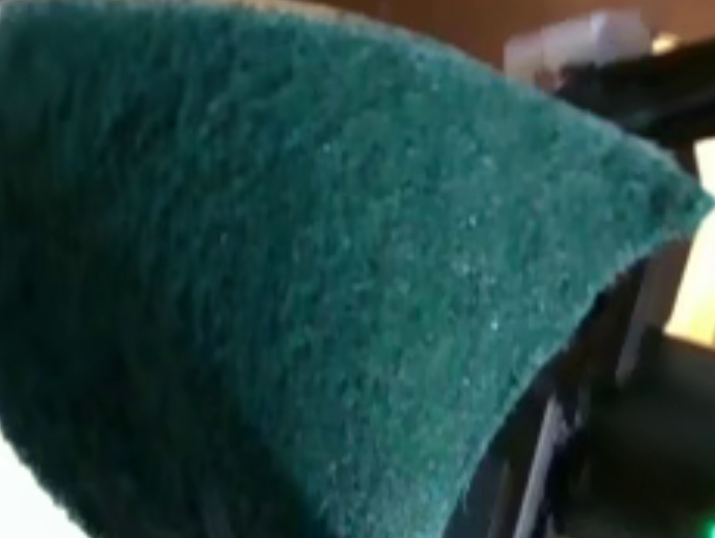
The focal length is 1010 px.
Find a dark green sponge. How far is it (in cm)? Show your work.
Location: (296, 225)
Edges: (63, 498), (409, 35)
Span in pixels = sqrt((409 - 63)**2 + (498 - 35)**2) = 578 px
Physical span ~ 5.3 cm
Depth = focal length * physical span / span in pixels = 1010 * 5.3 / 578 = 9.3 cm
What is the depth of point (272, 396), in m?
0.087
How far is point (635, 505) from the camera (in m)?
0.219
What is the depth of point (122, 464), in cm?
9.1
